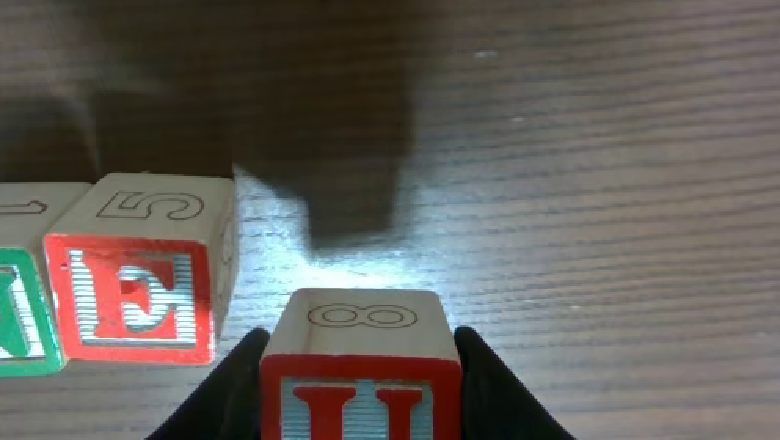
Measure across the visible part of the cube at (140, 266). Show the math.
Physical span ≈ 4.0 cm
Edge pixels: (136, 362), (144, 175)
Span in pixels = √((144 - 136)² + (362 - 175)²) = 187 px
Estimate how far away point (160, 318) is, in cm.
9.8
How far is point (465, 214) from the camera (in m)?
0.127
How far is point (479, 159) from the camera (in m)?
0.121
